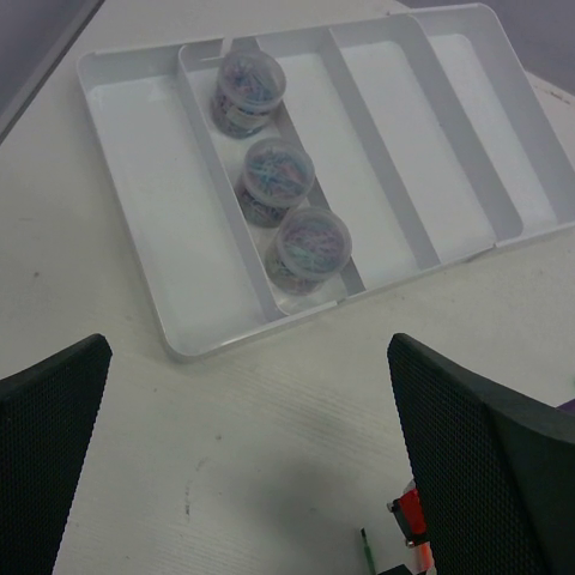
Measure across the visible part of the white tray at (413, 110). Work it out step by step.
Physical size ≈ 26.6 cm
Opposite edges: (298, 30), (383, 287)
Apparent size = sqrt((383 - 298)^2 + (287 - 30)^2) = 271 px
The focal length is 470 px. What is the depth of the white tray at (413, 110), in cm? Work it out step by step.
Depth = focal length * physical size / apparent size = 470 * 26.6 / 271 = 46.1 cm
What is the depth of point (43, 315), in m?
0.359
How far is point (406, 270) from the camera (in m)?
0.438
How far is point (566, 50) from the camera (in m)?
0.552
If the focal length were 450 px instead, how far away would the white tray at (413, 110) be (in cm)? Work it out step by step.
Depth = focal length * physical size / apparent size = 450 * 26.6 / 271 = 44.2 cm
